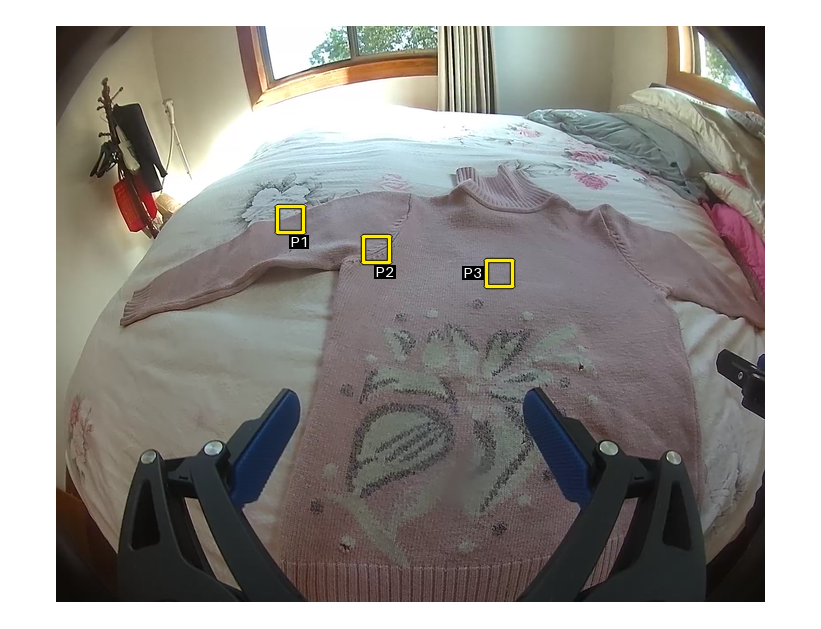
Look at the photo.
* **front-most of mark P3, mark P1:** mark P3
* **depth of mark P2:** 33.7 cm
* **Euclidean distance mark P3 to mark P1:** 31.3 cm
